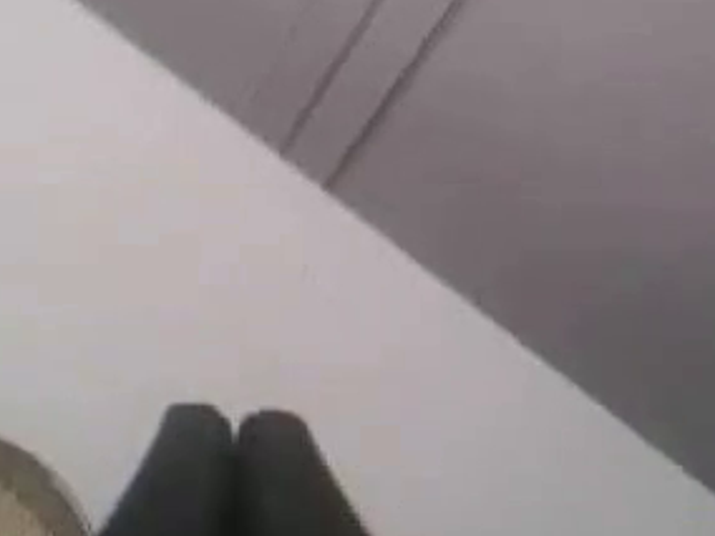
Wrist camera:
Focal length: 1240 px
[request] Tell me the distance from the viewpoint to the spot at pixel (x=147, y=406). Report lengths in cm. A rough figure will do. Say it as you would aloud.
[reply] sixty-five centimetres
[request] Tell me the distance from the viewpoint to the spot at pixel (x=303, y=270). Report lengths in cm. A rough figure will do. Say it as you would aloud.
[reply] seventy-five centimetres
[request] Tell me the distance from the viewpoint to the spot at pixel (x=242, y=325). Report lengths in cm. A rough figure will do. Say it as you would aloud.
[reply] seventy-one centimetres
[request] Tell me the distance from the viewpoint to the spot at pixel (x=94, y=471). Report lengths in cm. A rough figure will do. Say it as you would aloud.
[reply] sixty-two centimetres
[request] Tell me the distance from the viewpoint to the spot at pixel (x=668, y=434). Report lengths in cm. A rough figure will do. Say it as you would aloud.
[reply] one hundred forty-one centimetres
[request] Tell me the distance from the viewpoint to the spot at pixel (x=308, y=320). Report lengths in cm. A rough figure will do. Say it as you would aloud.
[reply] seventy-three centimetres
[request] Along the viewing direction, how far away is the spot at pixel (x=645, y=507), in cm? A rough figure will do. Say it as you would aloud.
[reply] seventy-six centimetres
